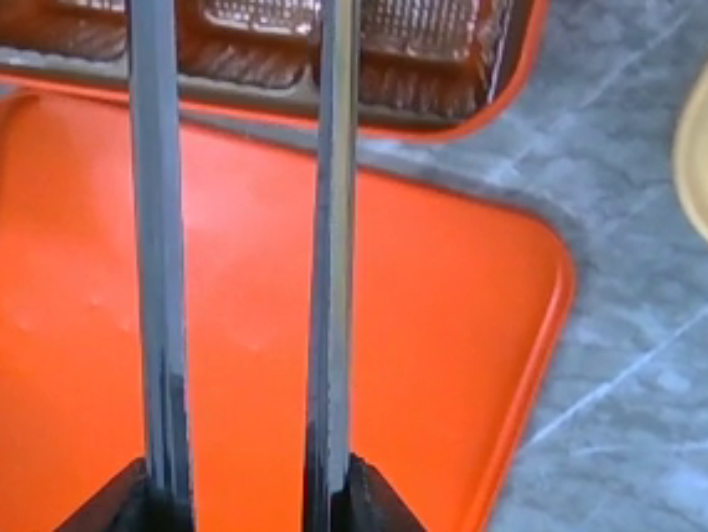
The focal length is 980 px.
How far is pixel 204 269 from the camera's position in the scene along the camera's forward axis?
30.8cm

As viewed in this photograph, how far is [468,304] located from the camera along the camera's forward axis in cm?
30.3

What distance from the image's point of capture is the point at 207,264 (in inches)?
12.10

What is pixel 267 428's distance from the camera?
32.8 cm

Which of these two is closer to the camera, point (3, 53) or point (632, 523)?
point (3, 53)

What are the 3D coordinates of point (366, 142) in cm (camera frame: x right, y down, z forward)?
(0.3, -3.5, 29.1)

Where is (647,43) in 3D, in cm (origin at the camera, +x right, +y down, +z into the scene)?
(7.8, -5.9, 27.4)

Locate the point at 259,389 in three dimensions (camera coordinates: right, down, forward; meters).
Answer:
(-0.032, 0.041, 0.322)

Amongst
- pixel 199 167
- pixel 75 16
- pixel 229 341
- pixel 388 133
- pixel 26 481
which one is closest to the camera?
pixel 388 133

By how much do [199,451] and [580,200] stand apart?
15.1cm

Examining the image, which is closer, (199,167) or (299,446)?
(199,167)

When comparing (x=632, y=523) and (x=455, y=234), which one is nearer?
(x=455, y=234)

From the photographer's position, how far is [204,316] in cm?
31.4

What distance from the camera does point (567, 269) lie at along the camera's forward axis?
0.964 feet

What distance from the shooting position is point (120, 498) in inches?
4.78

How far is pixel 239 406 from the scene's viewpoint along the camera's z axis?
1.067 feet

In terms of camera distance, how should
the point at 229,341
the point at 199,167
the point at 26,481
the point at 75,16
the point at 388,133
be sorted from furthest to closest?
1. the point at 26,481
2. the point at 229,341
3. the point at 199,167
4. the point at 75,16
5. the point at 388,133

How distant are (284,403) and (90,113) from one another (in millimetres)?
111

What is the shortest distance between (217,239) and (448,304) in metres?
0.07

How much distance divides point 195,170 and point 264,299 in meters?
0.05

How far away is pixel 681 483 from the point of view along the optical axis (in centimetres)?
32.2

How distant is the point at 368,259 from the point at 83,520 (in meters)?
0.19

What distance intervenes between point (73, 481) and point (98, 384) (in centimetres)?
4.3
